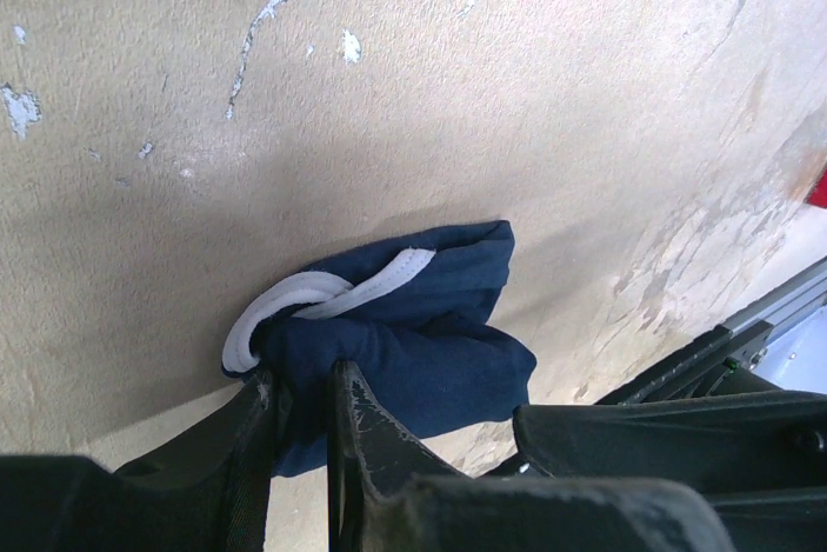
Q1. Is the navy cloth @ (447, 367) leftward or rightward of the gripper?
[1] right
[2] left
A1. 1

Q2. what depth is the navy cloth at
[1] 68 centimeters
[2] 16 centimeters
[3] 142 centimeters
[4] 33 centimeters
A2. 2

